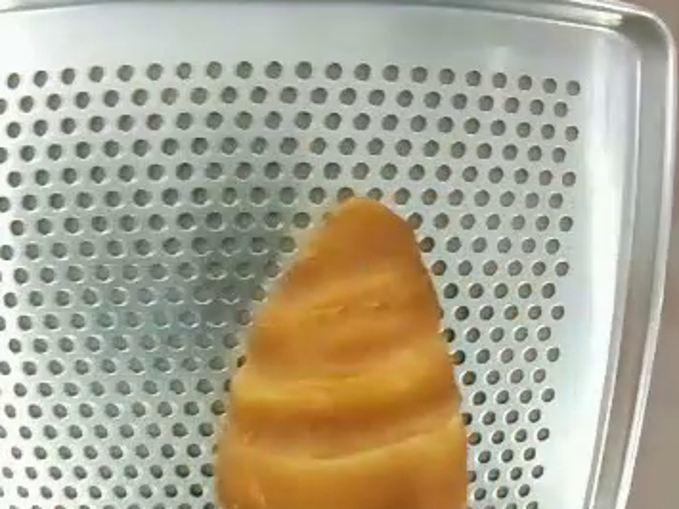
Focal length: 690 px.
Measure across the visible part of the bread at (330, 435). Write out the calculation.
Actual span ≈ 6.5 cm
Endpoints: (220, 435), (465, 435)
Span in the image = 465 - 220 = 245 px
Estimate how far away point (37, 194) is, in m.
0.185
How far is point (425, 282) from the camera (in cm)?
17.6
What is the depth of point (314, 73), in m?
0.183
